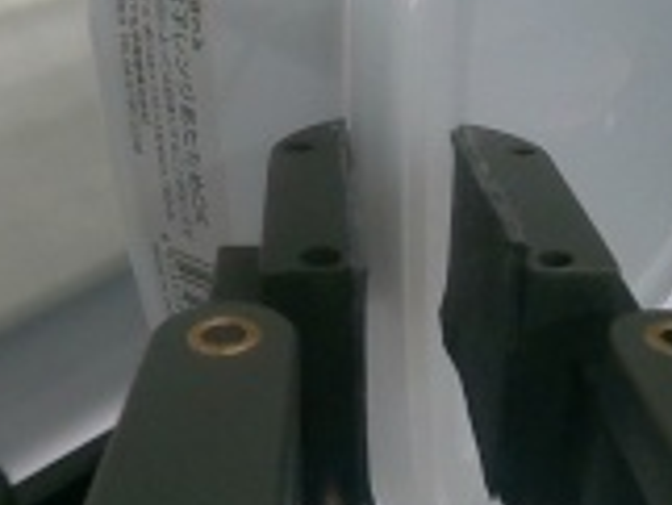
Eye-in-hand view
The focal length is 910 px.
Q: Locate the printed label with one point.
A: (177, 118)
Q: the depth at point (202, 47)? Reply in plain English.
A: I'd say 5.8 in.
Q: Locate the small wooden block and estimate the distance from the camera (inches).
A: I can't see the small wooden block here.
Q: Given point (22, 189) and point (260, 335), return the one closer to the camera. Reply in plain English.
A: Point (260, 335) is closer to the camera.
